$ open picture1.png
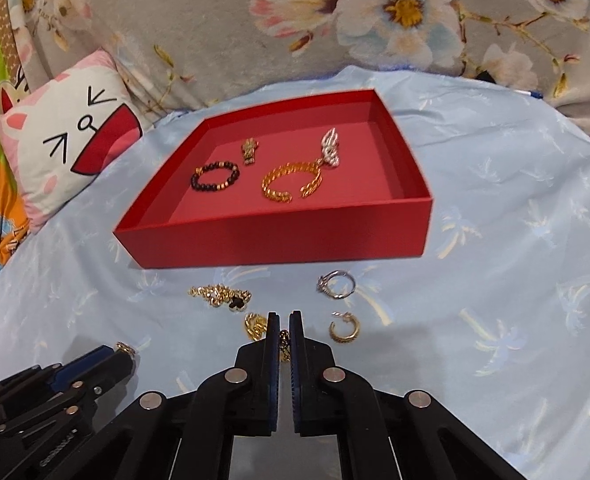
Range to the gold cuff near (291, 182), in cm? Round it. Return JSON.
{"estimate_cm": 27}
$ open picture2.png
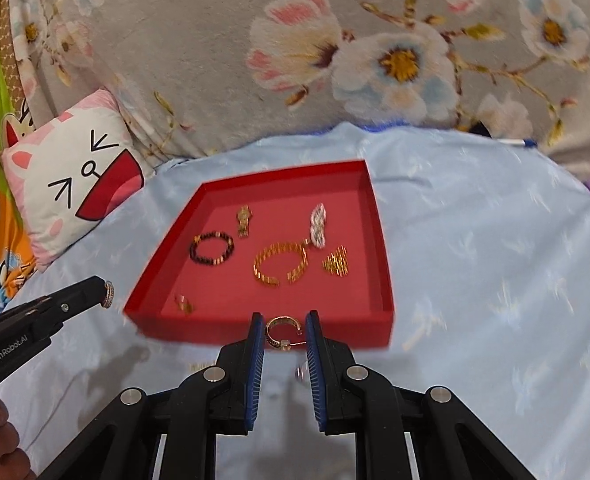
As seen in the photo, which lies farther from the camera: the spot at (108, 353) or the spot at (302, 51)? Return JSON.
{"estimate": "spot at (302, 51)"}
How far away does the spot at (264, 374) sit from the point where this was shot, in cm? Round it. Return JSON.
{"estimate_cm": 20}
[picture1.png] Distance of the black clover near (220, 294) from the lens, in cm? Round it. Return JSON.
{"estimate_cm": 19}
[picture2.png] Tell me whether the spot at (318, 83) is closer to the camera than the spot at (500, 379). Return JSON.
{"estimate": false}
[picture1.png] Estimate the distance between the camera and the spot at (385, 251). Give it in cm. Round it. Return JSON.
{"estimate_cm": 18}
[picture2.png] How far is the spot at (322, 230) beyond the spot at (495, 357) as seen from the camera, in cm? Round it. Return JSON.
{"estimate_cm": 15}
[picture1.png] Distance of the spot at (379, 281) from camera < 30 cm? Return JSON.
{"estimate": true}
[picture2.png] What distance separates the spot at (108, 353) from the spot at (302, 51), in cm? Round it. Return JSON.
{"estimate_cm": 52}
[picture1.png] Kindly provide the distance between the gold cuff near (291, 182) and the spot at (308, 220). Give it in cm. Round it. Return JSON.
{"estimate_cm": 11}
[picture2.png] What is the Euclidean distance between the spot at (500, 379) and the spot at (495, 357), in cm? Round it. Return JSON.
{"estimate_cm": 2}
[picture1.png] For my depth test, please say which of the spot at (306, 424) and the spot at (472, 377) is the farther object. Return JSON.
{"estimate": "spot at (472, 377)"}
